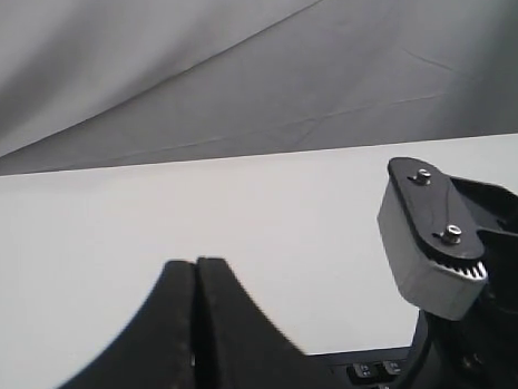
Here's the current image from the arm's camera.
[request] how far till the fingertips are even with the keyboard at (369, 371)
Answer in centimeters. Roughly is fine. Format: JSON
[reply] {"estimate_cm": 16}
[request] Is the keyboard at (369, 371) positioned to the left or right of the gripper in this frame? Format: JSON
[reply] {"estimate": "right"}
